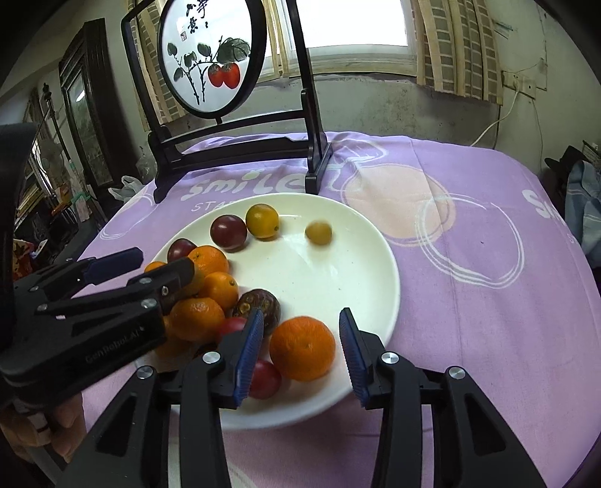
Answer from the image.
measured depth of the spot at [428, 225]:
9.1 inches.
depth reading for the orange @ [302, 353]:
5.2 inches.
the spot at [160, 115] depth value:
29.5 inches.
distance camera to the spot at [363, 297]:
7.3 inches.
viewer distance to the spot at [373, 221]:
10.1 inches.
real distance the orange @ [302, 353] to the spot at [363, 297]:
3.1 inches.
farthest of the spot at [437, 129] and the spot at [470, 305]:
The spot at [437, 129].
